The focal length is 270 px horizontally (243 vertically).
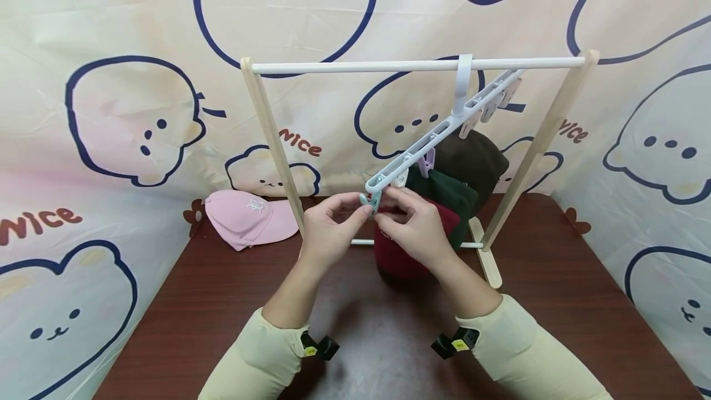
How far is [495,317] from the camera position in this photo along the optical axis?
0.315 metres

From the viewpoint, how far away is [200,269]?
0.606 metres

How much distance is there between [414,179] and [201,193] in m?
0.562

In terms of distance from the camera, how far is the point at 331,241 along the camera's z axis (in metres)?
0.336

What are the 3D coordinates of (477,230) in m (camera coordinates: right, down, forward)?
(0.288, 0.083, 0.665)

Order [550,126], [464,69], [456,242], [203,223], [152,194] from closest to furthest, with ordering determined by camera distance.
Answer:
[464,69] → [550,126] → [456,242] → [152,194] → [203,223]

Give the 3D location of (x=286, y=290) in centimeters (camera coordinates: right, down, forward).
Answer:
(-9.6, 12.7, 33.9)

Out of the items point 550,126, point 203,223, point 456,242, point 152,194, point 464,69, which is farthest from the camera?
point 203,223

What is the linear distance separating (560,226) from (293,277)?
2.253ft

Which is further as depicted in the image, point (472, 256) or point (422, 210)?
point (472, 256)

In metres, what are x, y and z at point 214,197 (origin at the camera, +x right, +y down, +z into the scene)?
(-0.351, -0.007, 0.632)

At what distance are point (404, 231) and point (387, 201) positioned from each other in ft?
0.206

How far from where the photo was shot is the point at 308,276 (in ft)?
1.096

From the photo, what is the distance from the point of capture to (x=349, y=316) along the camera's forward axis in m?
0.526

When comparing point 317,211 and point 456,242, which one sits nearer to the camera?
point 317,211

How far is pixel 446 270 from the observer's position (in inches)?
13.32

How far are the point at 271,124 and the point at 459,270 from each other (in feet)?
1.162

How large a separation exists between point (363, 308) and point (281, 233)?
0.934 feet

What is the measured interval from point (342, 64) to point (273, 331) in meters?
0.465

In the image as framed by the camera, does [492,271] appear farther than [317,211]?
Yes

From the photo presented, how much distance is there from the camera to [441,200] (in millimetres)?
437

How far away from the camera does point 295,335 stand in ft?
1.117

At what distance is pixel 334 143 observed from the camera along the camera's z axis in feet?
1.931
